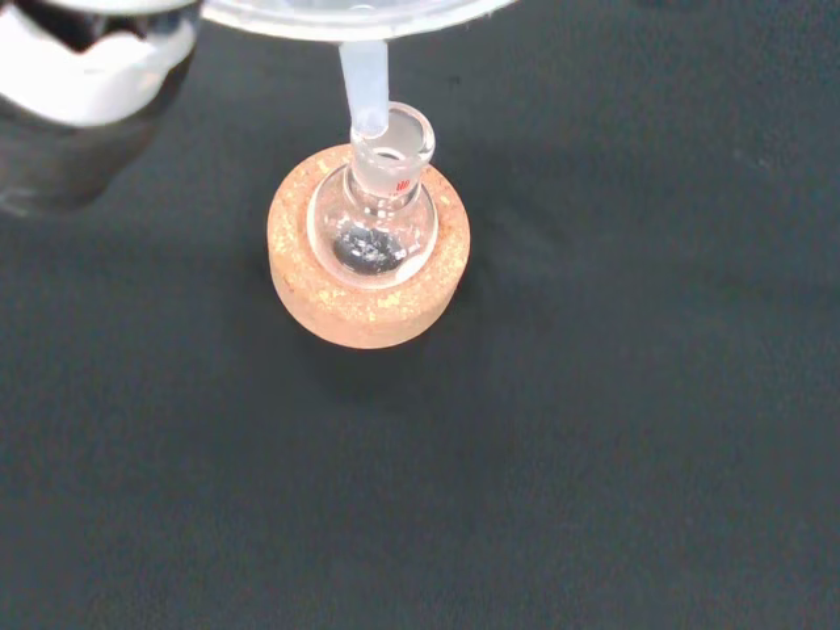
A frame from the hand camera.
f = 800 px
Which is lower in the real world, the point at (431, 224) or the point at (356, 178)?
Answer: the point at (431, 224)
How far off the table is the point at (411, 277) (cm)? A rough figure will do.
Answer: 3cm
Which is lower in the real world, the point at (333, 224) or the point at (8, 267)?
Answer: the point at (8, 267)
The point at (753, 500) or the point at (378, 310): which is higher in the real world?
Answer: the point at (378, 310)
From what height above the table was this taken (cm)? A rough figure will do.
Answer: 31cm
